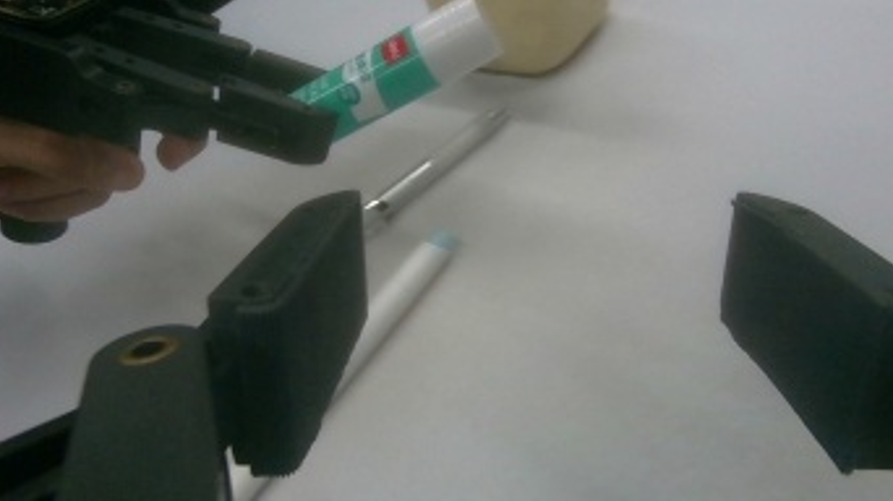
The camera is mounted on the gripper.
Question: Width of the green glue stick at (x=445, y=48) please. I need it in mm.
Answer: Looks like 25 mm.

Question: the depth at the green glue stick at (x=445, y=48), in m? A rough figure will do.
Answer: 0.20 m.

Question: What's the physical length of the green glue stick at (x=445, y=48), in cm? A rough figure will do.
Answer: That's around 7 cm.

